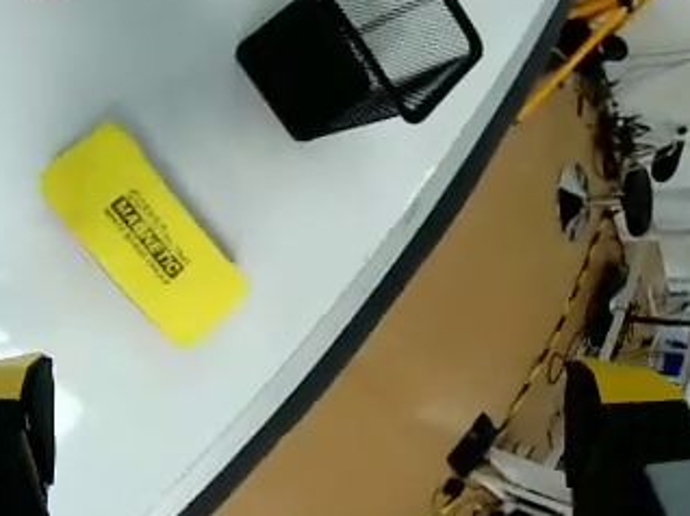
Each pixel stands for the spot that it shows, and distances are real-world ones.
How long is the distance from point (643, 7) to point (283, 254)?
240.9cm

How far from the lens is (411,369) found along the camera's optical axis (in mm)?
1431

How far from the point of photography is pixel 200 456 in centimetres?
24.7

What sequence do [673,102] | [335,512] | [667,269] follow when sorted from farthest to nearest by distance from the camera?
[667,269]
[673,102]
[335,512]

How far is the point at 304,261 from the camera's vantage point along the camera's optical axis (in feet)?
0.904

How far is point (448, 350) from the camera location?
1525 mm

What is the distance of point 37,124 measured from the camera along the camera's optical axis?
181mm

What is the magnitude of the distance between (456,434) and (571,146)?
1.416 metres

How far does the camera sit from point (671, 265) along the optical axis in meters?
2.835

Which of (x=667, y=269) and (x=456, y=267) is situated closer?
(x=456, y=267)

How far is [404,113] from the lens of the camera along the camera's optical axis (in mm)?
185

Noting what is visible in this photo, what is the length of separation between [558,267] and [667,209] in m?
1.048

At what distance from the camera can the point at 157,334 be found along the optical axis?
227mm

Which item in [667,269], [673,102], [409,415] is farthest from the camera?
[667,269]

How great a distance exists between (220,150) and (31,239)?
0.113 metres

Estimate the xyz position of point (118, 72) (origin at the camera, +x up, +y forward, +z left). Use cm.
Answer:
(9.2, 20.1, 11.8)

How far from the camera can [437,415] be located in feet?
5.002

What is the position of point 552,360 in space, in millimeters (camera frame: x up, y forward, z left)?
(-521, 1979, -973)

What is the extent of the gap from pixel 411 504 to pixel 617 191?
1.990 m

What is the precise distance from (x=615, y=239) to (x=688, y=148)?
0.740 m

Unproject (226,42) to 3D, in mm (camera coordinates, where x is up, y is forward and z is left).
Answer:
(122, 234, 68)

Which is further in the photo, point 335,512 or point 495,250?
point 495,250

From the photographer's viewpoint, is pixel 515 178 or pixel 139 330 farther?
pixel 515 178
